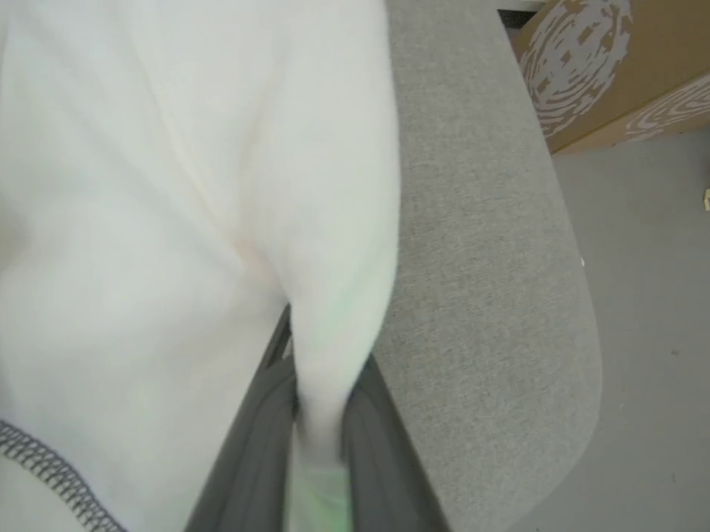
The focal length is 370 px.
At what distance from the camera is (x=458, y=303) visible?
6.56 inches

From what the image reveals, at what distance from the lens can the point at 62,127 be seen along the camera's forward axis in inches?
3.98

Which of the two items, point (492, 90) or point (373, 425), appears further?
point (492, 90)

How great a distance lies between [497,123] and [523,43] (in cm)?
65.9

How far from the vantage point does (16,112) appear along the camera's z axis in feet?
0.320

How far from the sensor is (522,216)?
0.194 m

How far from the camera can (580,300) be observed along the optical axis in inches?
8.24

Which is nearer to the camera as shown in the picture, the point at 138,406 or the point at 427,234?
the point at 138,406

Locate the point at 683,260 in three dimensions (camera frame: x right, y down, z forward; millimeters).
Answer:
(668, -11, 782)

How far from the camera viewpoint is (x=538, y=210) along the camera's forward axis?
7.97 inches

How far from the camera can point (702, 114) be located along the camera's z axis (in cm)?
72.2

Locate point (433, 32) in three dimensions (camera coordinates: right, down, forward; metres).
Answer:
(0.039, -0.118, 0.186)

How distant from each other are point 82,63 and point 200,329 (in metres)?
0.091

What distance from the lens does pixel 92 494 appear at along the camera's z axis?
0.096m

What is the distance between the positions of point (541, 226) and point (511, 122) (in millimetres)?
59

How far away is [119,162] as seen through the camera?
106 mm

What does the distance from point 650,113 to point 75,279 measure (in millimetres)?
786

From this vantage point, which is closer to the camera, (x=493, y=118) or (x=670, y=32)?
(x=493, y=118)

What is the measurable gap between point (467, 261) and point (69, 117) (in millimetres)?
161

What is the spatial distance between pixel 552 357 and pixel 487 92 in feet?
0.460

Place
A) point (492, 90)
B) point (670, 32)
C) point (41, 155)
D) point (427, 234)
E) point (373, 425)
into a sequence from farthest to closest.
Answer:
point (670, 32) > point (492, 90) > point (427, 234) > point (41, 155) > point (373, 425)

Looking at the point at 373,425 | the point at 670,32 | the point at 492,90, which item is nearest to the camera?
the point at 373,425

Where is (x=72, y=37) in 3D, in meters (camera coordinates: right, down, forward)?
(-0.087, -0.071, 0.101)
